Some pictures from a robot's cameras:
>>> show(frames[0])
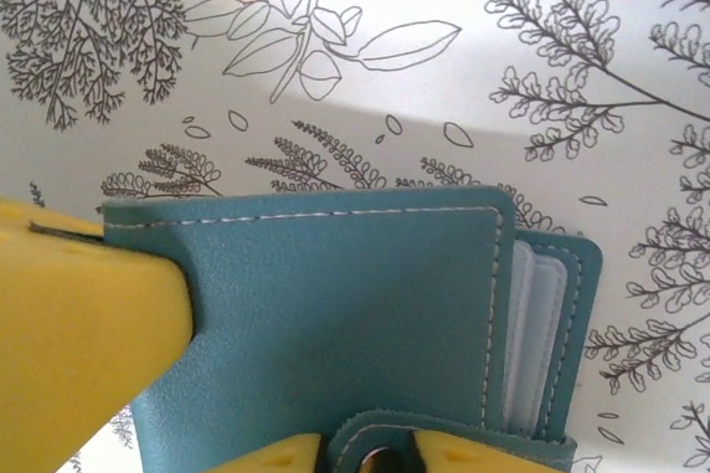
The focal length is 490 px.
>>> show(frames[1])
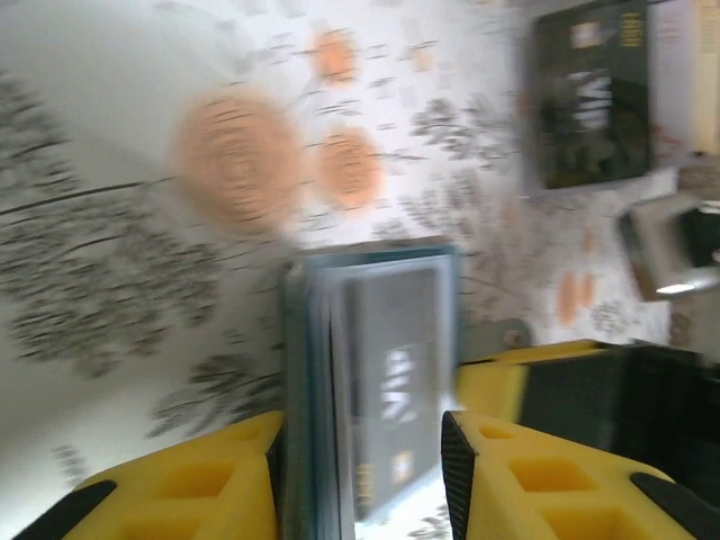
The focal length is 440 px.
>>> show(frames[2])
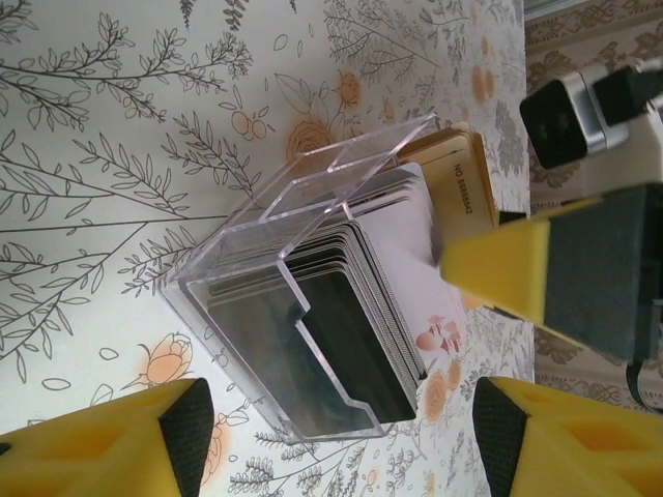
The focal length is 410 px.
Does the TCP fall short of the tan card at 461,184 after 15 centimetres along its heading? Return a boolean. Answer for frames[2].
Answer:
False
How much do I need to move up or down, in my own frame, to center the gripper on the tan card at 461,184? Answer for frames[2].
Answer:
Should be 2.0 centimetres up.
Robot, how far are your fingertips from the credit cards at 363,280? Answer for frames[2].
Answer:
Estimated at 5.2 centimetres.
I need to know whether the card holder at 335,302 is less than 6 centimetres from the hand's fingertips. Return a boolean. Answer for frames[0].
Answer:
True
